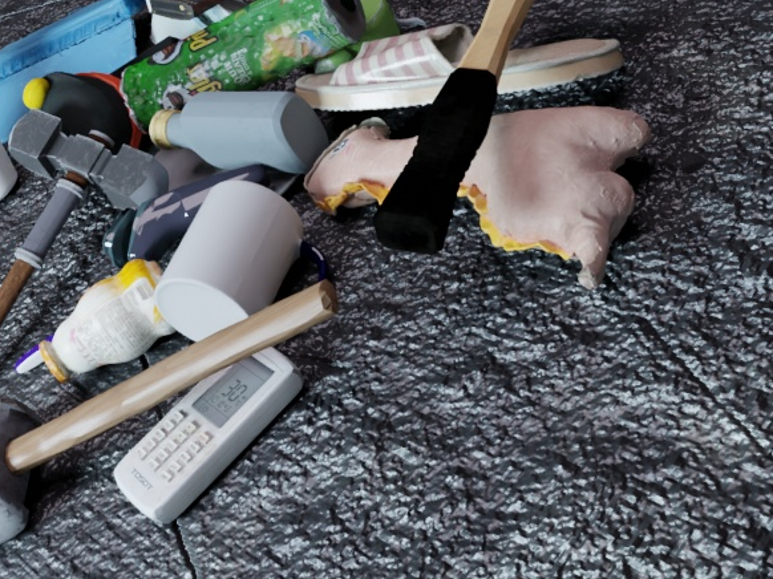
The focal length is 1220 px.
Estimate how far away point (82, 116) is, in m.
1.091
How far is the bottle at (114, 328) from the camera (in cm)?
91.5
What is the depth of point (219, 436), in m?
0.798
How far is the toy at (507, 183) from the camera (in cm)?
84.3
